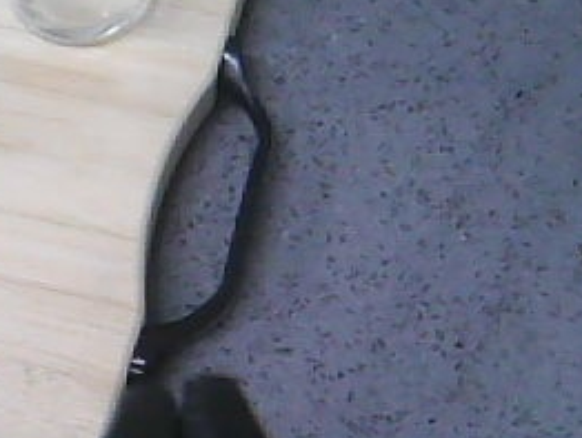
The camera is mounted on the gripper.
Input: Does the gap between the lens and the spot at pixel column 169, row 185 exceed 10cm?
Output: Yes
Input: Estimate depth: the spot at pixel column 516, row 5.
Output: 35.9cm
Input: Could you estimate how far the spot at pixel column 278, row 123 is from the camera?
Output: 32.9cm
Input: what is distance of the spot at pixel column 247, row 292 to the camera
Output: 30.1cm
